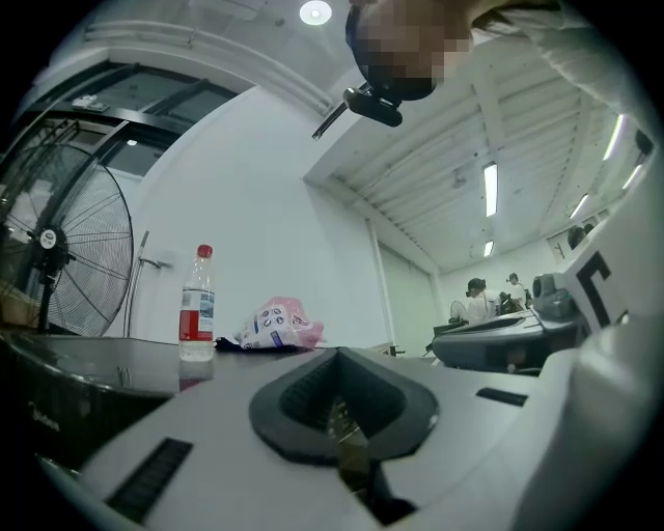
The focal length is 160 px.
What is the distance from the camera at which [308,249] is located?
1.269 meters

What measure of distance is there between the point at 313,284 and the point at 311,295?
0.086 meters

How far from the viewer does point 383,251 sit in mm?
2742

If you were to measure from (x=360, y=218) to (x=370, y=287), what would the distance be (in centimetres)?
102.3

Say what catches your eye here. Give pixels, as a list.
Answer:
- fan (61, 259)

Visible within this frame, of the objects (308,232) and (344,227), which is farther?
(344,227)

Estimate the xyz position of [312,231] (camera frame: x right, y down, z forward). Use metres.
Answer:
(-0.184, -0.331, 1.370)

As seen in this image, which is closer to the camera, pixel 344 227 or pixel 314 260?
pixel 314 260

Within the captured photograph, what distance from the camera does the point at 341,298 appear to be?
4.436ft

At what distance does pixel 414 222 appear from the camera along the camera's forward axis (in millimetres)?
2719

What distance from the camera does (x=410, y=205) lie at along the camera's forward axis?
231.8 cm

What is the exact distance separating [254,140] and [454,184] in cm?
226.0

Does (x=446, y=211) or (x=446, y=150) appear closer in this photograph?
(x=446, y=150)

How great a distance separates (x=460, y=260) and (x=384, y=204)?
415.4cm

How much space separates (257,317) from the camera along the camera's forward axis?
0.420 m

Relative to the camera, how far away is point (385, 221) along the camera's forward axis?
2.512 m

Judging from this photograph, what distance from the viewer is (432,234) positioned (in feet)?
10.277

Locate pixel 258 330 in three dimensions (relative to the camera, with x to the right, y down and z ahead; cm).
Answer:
(-20.2, 16.8, 38.5)
